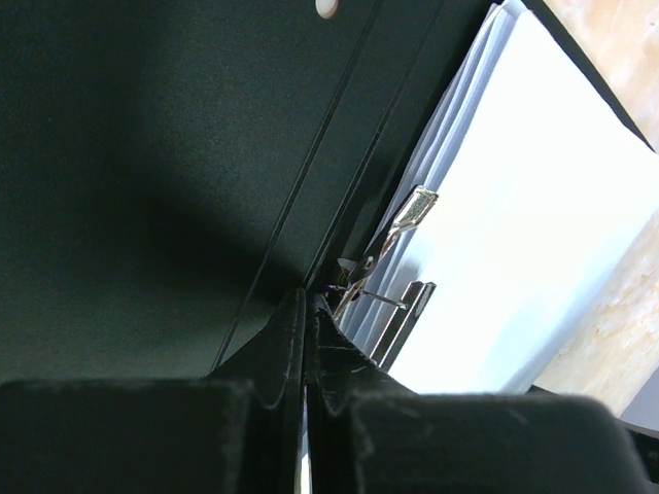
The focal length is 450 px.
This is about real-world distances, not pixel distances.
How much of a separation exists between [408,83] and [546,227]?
12.5 cm

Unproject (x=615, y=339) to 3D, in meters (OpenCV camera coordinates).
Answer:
(0.259, 0.084, 0.417)

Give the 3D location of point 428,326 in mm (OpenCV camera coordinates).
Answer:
(44, 36, 202)

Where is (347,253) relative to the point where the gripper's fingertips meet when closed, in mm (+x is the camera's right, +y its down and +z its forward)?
(15, -17, 8)

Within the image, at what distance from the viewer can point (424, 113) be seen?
0.148 meters

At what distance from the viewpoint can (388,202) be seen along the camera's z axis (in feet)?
0.515

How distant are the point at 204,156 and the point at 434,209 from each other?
0.291ft

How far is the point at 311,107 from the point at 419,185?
1.91 inches

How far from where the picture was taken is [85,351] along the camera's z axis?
0.119 meters

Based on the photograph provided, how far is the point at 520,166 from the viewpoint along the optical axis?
7.35 inches

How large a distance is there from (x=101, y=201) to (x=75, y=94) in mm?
25

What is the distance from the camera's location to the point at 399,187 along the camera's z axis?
0.510ft

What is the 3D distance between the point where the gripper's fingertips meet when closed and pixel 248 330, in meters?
0.021

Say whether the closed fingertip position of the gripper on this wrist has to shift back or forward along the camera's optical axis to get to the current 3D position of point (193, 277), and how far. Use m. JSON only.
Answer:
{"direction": "back", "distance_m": 0.023}

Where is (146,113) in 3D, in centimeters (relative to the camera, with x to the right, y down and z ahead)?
(-4.1, -3.0, 9.8)

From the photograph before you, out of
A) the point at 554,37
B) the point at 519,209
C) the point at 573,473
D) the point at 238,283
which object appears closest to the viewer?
the point at 573,473

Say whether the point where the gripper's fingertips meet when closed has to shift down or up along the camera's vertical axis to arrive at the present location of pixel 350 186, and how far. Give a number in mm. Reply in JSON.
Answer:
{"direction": "up", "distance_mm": 39}

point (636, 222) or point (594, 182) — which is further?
point (636, 222)

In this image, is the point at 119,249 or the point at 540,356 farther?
the point at 540,356

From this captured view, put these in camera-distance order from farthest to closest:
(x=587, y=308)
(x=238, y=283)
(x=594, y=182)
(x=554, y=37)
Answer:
(x=587, y=308) → (x=594, y=182) → (x=554, y=37) → (x=238, y=283)

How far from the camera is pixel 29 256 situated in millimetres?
99

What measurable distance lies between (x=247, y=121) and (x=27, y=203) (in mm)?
54

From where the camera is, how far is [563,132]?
196 mm

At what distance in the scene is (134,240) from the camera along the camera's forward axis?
11.1 cm

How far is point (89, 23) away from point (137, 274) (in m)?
0.061

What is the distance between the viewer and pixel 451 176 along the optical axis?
6.43 inches

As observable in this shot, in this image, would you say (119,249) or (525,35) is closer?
(119,249)
